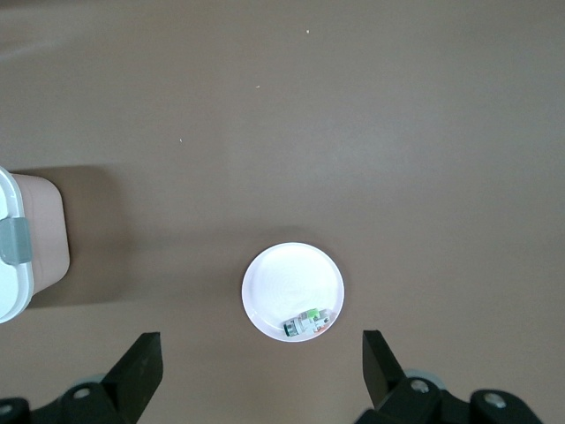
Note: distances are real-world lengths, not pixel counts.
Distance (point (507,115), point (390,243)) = 30 centimeters.
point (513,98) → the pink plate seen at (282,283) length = 52 centimeters.
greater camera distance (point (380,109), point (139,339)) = Point (380,109).
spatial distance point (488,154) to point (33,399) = 97 centimeters.
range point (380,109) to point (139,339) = 56 centimeters.
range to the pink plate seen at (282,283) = 62 centimeters.
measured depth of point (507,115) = 60 centimeters.
